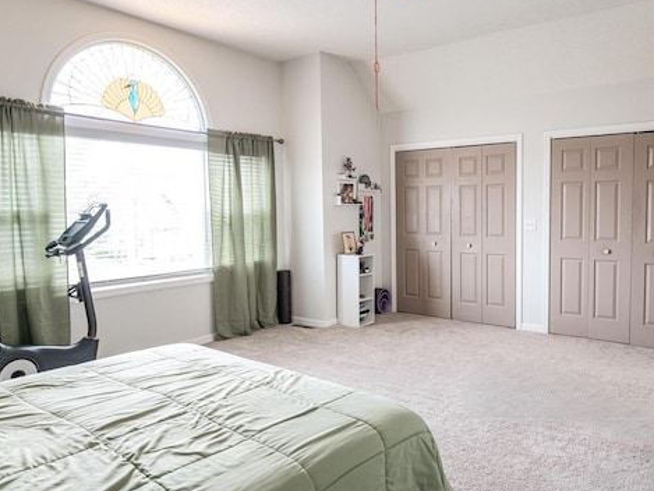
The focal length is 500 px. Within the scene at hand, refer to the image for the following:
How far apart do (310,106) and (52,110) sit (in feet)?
7.93

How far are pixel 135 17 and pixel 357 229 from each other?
2.98 metres

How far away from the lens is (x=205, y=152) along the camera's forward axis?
4890 mm

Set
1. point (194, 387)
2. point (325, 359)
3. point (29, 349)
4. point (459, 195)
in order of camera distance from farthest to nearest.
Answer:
1. point (459, 195)
2. point (325, 359)
3. point (29, 349)
4. point (194, 387)

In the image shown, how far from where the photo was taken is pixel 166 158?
4.66 meters

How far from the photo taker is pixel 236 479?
1.24 meters

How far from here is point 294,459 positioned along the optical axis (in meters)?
1.34

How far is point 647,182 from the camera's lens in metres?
4.28

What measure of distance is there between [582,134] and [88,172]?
174 inches

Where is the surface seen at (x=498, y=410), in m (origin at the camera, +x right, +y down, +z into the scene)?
(1.09, 1.04, 3.09)

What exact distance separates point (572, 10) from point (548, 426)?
10.7 feet

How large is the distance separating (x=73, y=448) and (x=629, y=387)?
350 cm

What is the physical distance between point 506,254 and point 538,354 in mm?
1300

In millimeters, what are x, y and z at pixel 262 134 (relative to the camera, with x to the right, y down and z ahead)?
(-671, -1182, 5345)

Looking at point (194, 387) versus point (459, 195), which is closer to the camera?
point (194, 387)

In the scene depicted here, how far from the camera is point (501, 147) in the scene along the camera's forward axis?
16.9ft

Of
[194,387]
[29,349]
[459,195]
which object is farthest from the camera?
[459,195]

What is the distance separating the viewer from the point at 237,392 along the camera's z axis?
5.88 feet

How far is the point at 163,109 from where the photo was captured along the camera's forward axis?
15.1ft

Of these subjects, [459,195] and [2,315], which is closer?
[2,315]

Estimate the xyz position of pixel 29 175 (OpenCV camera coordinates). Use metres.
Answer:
(-2.08, -0.50, 3.67)

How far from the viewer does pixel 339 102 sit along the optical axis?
17.8ft
